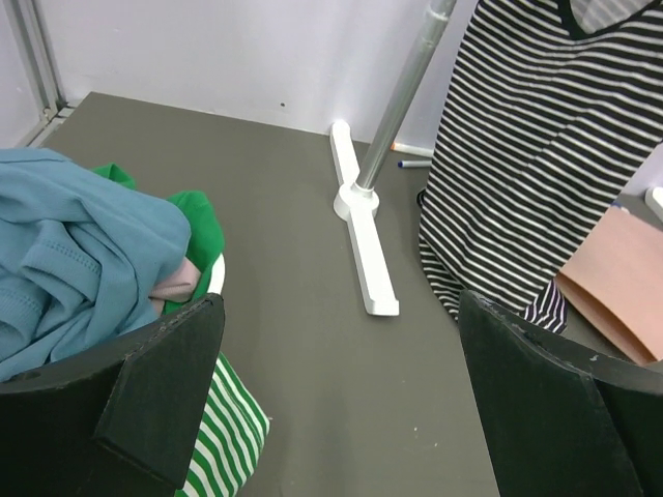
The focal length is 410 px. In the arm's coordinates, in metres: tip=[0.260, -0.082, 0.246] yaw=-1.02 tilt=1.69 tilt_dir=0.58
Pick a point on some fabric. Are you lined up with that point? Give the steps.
Fabric: pixel (551, 121)
Where the gripper would land, going straight down: (267, 492)
Offset right in the image ≈ 0.205 m
Offset up in the image ≈ 0.265 m
Image right, in the arm's axes = (cos(yaw), sin(yaw)) = (cos(-1.02), sin(-1.02)) = (0.523, -0.852)
Image up, in the arm's axes = (-sin(yaw), cos(yaw)) = (0.852, 0.523)
Move = offset right · image right + offset up · image up = 0.205 · (0.523, -0.852) + 0.265 · (0.852, 0.523) = (0.333, -0.036) m
New position = tip + move = (0.260, -0.082) + (0.333, -0.036) = (0.593, -0.118) m
Distance to move = √(0.333² + (-0.036)²) = 0.335 m
Lined up (within 0.02 m)? 0.335 ≥ 0.02, so no
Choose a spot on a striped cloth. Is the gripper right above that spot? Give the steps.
Striped cloth: pixel (233, 432)
Where the gripper would land, going straight down: (267, 492)
Offset right in the image ≈ -0.031 m
Offset up in the image ≈ 0.009 m
Image right, in the arm's axes = (cos(yaw), sin(yaw)) = (cos(-1.02), sin(-1.02)) = (0.523, -0.852)
Image up, in the arm's axes = (-sin(yaw), cos(yaw)) = (0.852, 0.523)
Move = offset right · image right + offset up · image up = -0.031 · (0.523, -0.852) + 0.009 · (0.852, 0.523) = (-0.009, 0.031) m
New position = tip + move = (0.260, -0.082) + (-0.009, 0.031) = (0.251, -0.051) m
Distance to move = √((-0.009)² + 0.031²) = 0.032 m
Lined up (within 0.02 m)? 0.032 ≥ 0.02, so no
